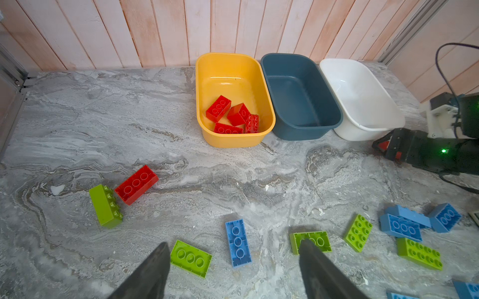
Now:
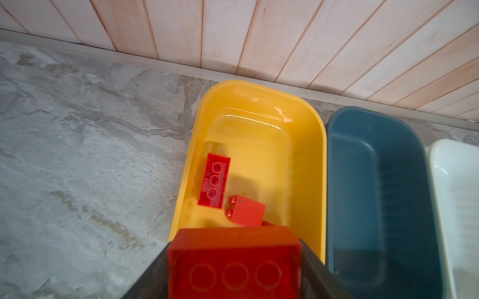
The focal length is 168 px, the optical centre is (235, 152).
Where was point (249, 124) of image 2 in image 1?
[223, 80]
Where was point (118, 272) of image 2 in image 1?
[173, 151]
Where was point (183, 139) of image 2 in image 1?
[190, 93]
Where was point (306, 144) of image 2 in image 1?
[254, 76]
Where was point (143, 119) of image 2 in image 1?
[166, 88]
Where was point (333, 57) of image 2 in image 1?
[257, 40]
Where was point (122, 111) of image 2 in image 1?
[155, 87]
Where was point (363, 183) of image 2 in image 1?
[297, 95]
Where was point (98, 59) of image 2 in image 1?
[136, 69]
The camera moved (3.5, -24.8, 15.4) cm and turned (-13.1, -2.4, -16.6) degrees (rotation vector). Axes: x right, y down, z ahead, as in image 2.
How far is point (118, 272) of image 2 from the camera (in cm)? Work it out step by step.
Same point in image 1: (173, 151)
Lens distortion: small, but non-square pixels can throw off triangulation
Depth: about 19.5 cm
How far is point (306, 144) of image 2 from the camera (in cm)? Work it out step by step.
Same point in image 1: (254, 76)
Lens distortion: small, but non-square pixels can throw off triangulation
Depth: about 23.7 cm
